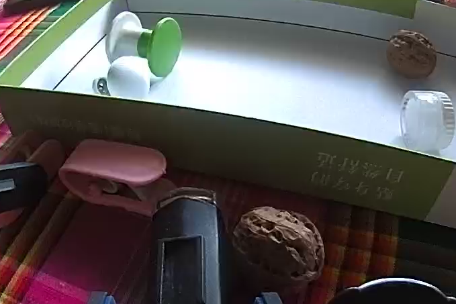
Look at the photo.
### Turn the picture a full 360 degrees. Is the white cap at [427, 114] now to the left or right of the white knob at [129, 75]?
Right

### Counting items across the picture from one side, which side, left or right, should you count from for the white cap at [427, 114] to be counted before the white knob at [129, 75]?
Right

